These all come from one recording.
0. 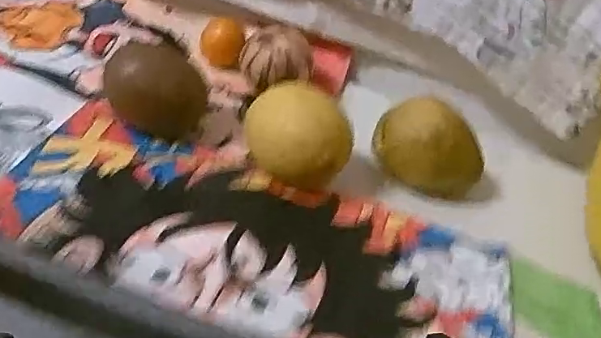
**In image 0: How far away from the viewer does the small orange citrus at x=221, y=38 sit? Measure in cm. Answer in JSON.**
{"result_cm": 42.3}

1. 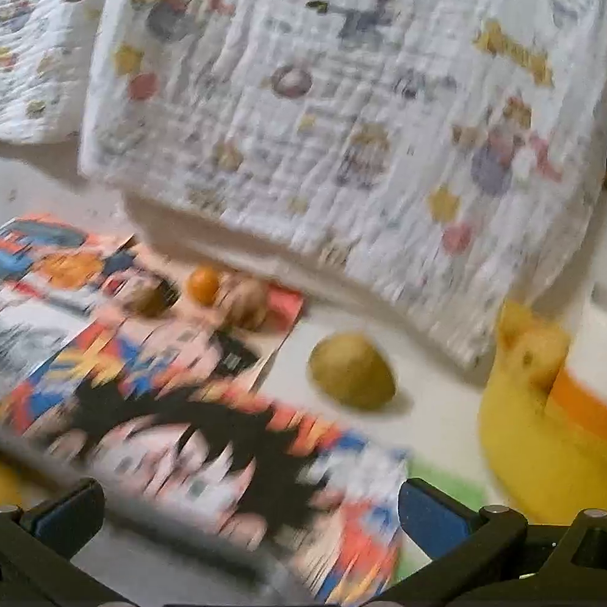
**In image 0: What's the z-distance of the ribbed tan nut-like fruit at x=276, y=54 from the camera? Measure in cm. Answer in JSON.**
{"result_cm": 39.3}

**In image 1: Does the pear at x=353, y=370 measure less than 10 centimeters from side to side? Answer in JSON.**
{"result": true}

